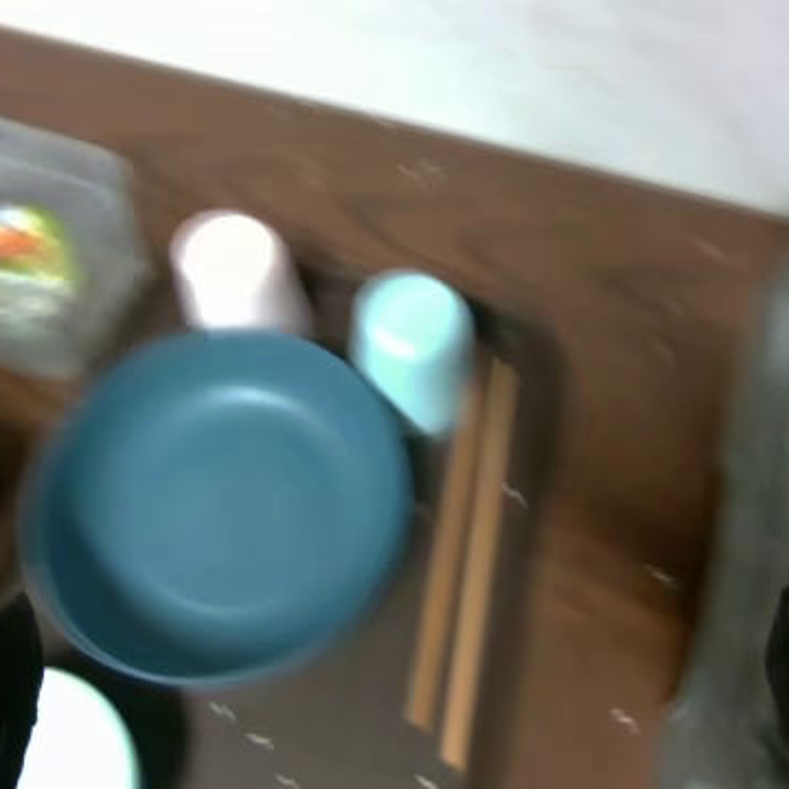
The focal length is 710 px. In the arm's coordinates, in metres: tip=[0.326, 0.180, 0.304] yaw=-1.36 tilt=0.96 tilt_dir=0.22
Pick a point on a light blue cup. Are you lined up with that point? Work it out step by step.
Light blue cup: at (410, 332)
Where the gripper would land, going straight down: (412, 766)
Error right in the image ≈ -0.002 m
Error up in the image ≈ 0.208 m
Image right, in the arm's axes = (cos(yaw), sin(yaw)) = (cos(-1.36), sin(-1.36)) = (0.209, -0.978)
Image up, in the arm's axes = (-sin(yaw), cos(yaw)) = (0.978, 0.209)
Move = error right * image right + error up * image up = -0.002 * (0.209, -0.978) + 0.208 * (0.978, 0.209) = (0.203, 0.045) m
Goal = tip + move = (0.326, 0.180) + (0.203, 0.045) = (0.529, 0.225) m
Length of the move = sqrt(0.203^2 + 0.045^2) = 0.208 m
Lined up (within 0.02 m)? 0.208 >= 0.02, so no
